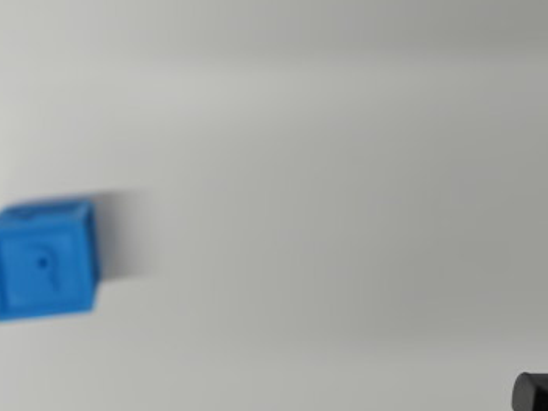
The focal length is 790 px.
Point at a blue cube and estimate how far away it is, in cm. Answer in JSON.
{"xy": [41, 260], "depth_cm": 42.3}
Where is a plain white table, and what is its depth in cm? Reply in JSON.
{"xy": [357, 115], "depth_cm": 46.6}
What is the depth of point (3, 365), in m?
0.480
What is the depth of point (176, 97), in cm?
45.8
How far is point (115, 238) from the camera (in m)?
0.470
